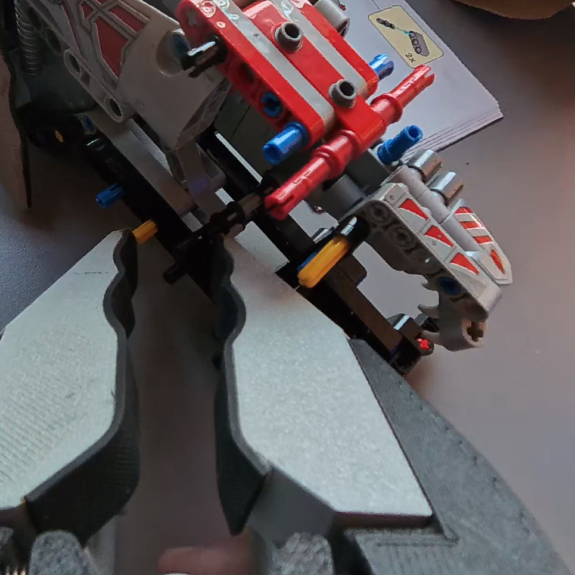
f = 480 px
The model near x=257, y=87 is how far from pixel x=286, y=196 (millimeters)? approximately 27 millimeters
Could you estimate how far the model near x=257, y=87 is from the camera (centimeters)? approximately 10.1 centimeters
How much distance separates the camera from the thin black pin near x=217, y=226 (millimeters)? approximately 134 millimeters
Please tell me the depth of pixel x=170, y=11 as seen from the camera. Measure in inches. approximately 5.1 inches
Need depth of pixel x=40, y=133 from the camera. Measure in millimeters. approximately 158 millimeters
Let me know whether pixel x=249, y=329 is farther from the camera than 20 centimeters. nope
